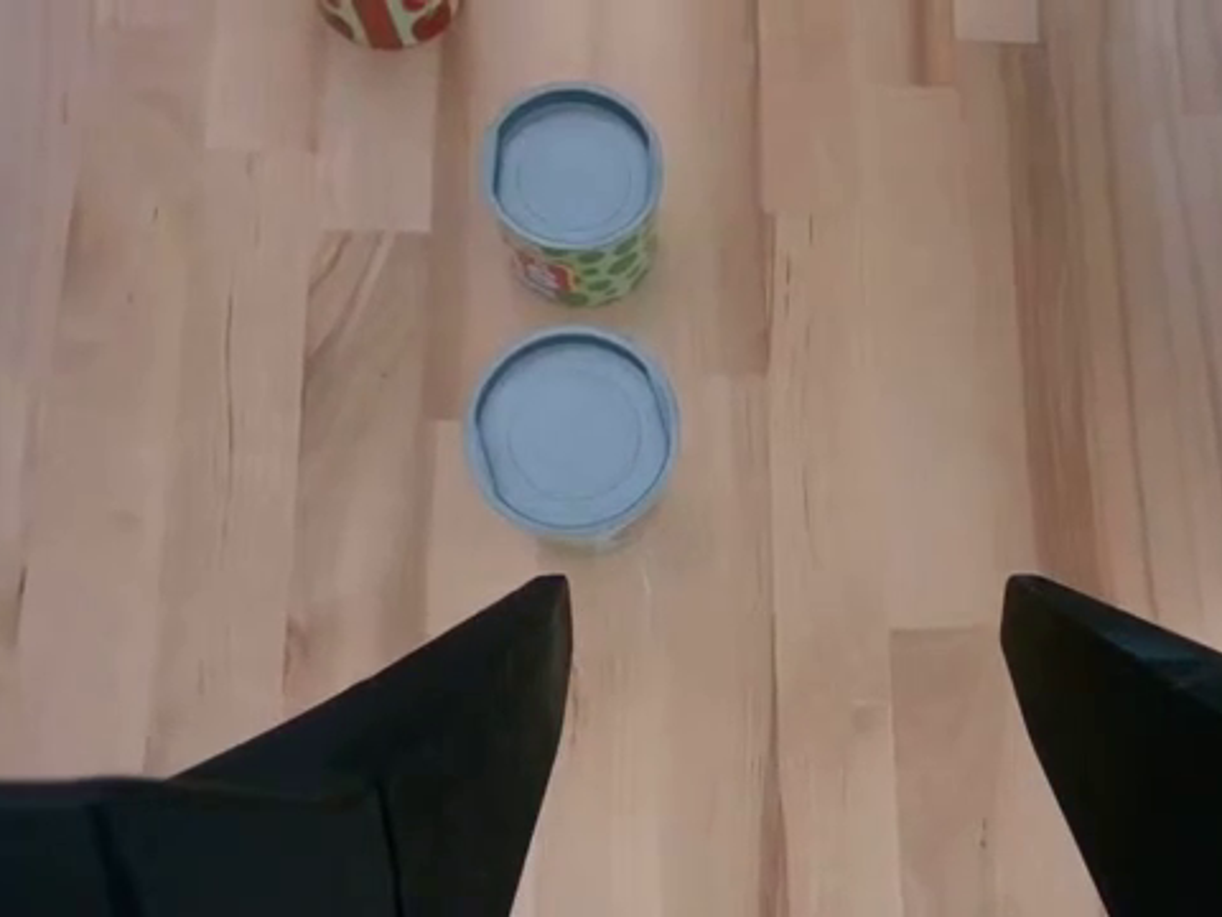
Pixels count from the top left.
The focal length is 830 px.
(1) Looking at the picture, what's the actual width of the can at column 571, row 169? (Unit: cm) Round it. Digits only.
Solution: 6
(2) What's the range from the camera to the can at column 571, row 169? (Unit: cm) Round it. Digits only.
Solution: 29
